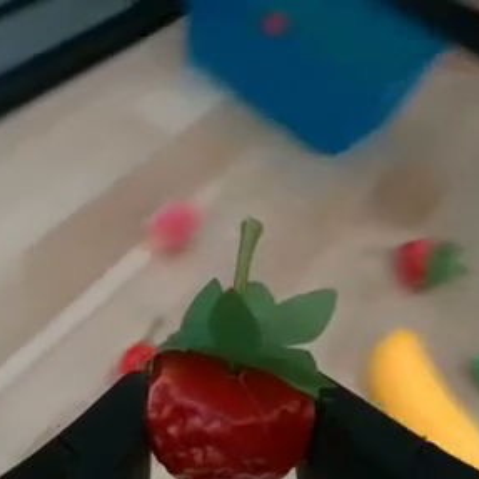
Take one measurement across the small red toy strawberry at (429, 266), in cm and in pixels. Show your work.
Actual span ≈ 3.0 cm
Edges: (421, 239), (435, 283)
Span in pixels = √((435 − 421)² + (283 − 239)²) = 46 px
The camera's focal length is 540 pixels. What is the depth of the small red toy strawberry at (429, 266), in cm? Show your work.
Depth = focal length × actual span ÷ span in pixels = 540 × 3.0 ÷ 46 = 35.2 cm
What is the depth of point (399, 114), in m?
0.482
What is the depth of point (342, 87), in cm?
37.5
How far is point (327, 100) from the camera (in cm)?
38.9
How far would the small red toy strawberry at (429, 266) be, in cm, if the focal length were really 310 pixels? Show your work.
Depth = focal length × actual span ÷ span in pixels = 310 × 3.0 ÷ 46 = 20.2 cm
